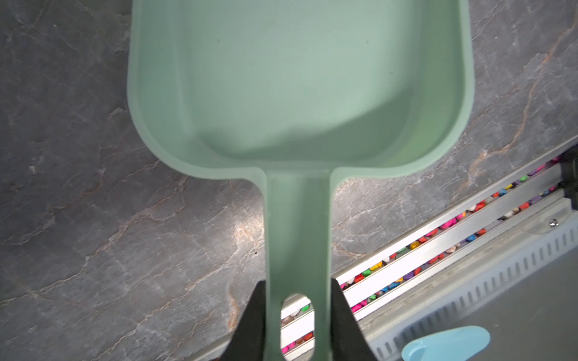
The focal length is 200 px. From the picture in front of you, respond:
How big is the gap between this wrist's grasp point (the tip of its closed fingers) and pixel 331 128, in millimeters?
82

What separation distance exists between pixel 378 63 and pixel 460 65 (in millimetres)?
38

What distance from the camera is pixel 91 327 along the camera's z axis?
0.575 ft

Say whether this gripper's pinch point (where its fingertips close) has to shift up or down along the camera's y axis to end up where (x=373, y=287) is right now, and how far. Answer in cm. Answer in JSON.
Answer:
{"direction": "down", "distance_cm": 5.8}

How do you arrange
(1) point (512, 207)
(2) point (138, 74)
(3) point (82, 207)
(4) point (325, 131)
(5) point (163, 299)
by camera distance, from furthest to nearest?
(1) point (512, 207)
(5) point (163, 299)
(3) point (82, 207)
(4) point (325, 131)
(2) point (138, 74)

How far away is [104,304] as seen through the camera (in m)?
0.173

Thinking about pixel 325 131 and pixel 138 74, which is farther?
pixel 325 131

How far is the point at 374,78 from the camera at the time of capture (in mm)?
112

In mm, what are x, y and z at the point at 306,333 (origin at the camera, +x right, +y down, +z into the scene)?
(5, 51, 70)

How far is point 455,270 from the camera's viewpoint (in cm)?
22.5

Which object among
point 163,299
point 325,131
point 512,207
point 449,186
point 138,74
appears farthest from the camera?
point 512,207

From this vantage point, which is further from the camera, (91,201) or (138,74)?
(91,201)

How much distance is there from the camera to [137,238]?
16.6 cm

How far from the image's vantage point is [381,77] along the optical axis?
0.367 ft

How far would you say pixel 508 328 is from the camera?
0.841 ft

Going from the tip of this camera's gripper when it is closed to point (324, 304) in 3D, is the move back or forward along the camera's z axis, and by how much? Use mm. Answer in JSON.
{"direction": "back", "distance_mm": 22}

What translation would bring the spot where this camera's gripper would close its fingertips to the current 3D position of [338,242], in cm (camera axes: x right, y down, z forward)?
(4.5, 0.7, 10.1)

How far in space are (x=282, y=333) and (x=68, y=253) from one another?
7.51 inches

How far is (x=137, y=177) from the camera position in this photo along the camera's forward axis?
0.157 meters

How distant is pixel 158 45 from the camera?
3.93 inches

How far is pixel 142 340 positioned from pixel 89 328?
0.142ft

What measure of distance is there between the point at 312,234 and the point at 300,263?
1.1 cm

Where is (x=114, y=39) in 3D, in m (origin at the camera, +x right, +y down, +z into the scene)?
(-0.122, -0.088, 0.138)

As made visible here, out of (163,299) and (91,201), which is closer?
(91,201)

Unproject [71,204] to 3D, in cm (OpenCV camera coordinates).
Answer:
(-16.8, 1.9, 15.4)

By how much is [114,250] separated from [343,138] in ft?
0.644

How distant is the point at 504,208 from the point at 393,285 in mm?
146
